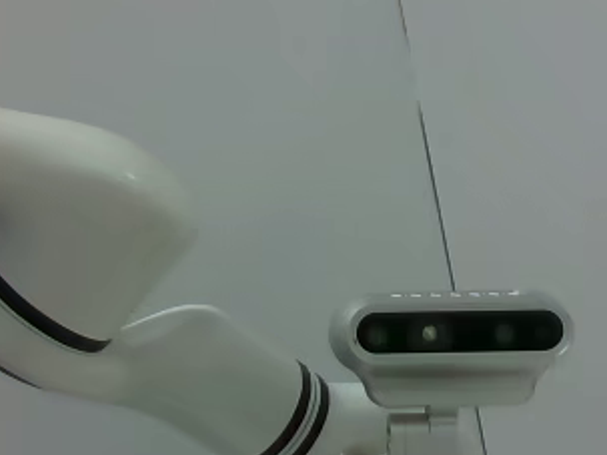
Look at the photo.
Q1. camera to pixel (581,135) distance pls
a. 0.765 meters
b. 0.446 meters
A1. a

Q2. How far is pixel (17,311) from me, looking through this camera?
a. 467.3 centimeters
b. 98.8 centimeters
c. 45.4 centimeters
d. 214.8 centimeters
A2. c

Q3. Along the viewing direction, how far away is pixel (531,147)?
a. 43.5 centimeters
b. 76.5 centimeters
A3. b

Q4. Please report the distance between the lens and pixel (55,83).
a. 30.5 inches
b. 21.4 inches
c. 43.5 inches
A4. a

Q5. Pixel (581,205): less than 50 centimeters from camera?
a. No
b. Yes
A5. a

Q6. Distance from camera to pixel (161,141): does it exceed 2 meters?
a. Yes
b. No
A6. b

